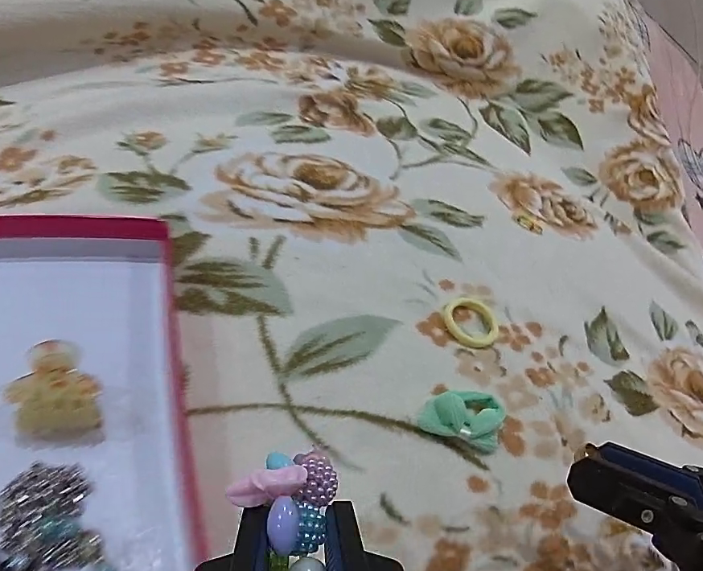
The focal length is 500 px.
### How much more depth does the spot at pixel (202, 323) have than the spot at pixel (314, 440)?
36 millimeters

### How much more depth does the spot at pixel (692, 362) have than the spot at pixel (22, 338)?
197 millimeters

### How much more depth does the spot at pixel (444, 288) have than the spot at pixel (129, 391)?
132 millimeters

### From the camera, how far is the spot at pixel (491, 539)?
213 millimeters

